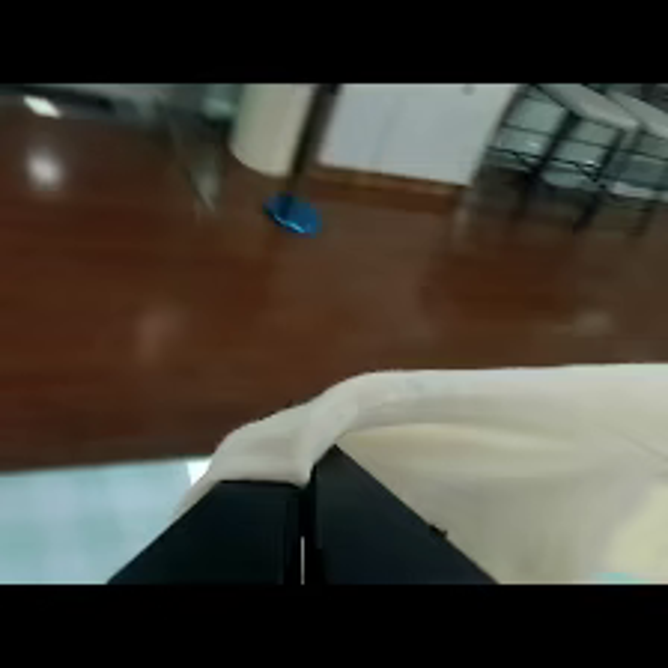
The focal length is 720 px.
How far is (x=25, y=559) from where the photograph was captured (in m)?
0.703

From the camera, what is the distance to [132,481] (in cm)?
80.4

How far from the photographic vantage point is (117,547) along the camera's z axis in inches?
29.22

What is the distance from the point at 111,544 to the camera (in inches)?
29.25

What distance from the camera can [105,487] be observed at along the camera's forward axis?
0.786 metres

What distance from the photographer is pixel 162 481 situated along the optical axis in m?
0.817

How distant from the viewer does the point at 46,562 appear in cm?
70.7

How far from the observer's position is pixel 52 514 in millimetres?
742

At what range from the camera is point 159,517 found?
0.785 m
